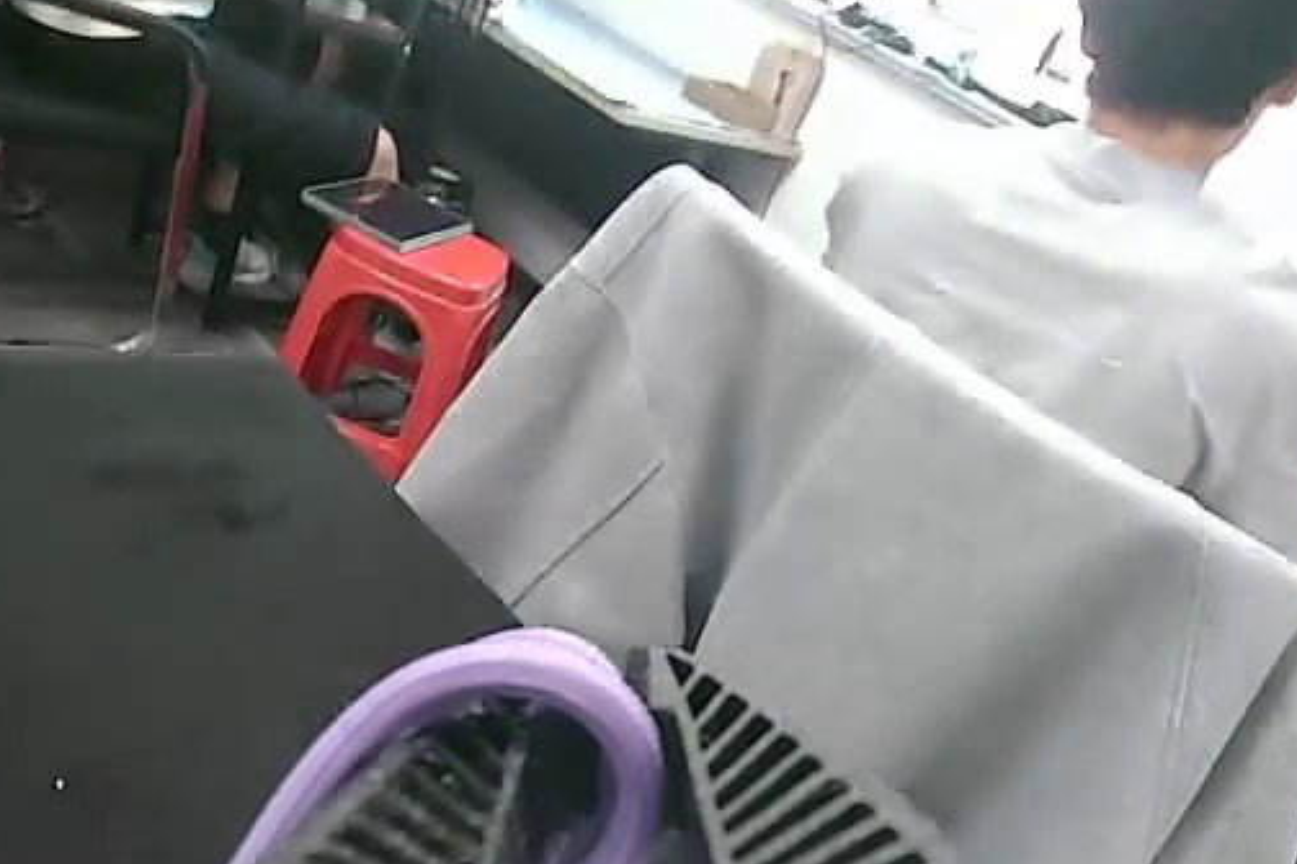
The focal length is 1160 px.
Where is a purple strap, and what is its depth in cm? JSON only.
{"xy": [535, 666], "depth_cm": 11.5}
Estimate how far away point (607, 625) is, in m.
0.733
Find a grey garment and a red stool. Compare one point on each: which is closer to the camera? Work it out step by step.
Grey garment: at (712, 455), depth ≈ 71.3 cm
Red stool: at (362, 272), depth ≈ 173.6 cm
Depths: 71.3 < 173.6
Answer: grey garment
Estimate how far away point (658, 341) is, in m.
0.706
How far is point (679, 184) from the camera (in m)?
0.699
